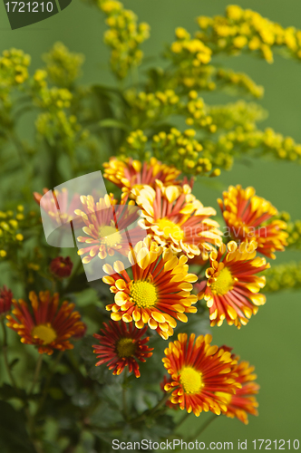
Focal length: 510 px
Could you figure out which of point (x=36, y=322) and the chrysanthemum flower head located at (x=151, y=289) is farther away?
Point (x=36, y=322)
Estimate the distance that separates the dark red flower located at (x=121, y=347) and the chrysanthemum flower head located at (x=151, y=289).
38 millimeters
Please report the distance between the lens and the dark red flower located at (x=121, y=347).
288 millimeters
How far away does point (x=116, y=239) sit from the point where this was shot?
290 millimeters
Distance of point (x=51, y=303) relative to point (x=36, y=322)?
15 millimeters
